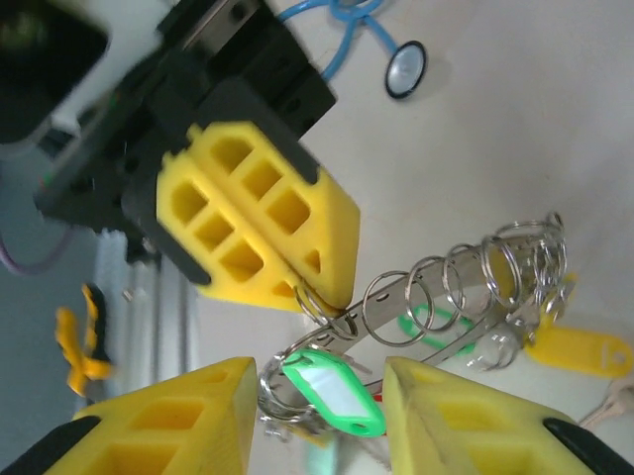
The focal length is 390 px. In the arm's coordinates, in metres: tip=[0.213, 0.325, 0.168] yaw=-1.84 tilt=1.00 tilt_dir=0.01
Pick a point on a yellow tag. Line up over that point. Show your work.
Yellow tag: at (575, 351)
Spot straight below the gripper: (350, 386)
Gap right in the picture: about 0.081 m
Gap up in the picture: about 0.026 m
Picture right, in the arm's axes = (cos(yaw), sin(yaw)) = (cos(-1.84), sin(-1.84)) = (-0.266, -0.964)
Picture up, in the arm's axes = (-sin(yaw), cos(yaw)) = (0.964, -0.266)
Move = gap right * picture right + gap up * picture up = 0.081 * (-0.266, -0.964) + 0.026 * (0.964, -0.266) = (0.004, -0.085) m
Goal = tip + move = (0.213, 0.325) + (0.004, -0.085) = (0.217, 0.240) m
Distance to move = sqrt(0.004^2 + (-0.085)^2) = 0.085 m
Lined up before the move (within 0.02 m)? 0.085 >= 0.02, so no
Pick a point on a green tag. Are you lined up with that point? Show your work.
Green tag: at (332, 388)
Spot straight below the gripper: (350, 386)
Gap right in the picture: about -0.006 m
Gap up in the picture: about -0.001 m
Picture right, in the arm's axes = (cos(yaw), sin(yaw)) = (cos(-1.84), sin(-1.84)) = (-0.266, -0.964)
Picture up, in the arm's axes = (-sin(yaw), cos(yaw)) = (0.964, -0.266)
Move = gap right * picture right + gap up * picture up = -0.006 * (-0.266, -0.964) + (-0.001) * (0.964, -0.266) = (0.001, 0.006) m
Goal = tip + move = (0.213, 0.325) + (0.001, 0.006) = (0.214, 0.331) m
Distance to move = sqrt(0.001^2 + 0.006^2) = 0.006 m
Lined up (within 0.02 m)? 0.006 < 0.02, so yes
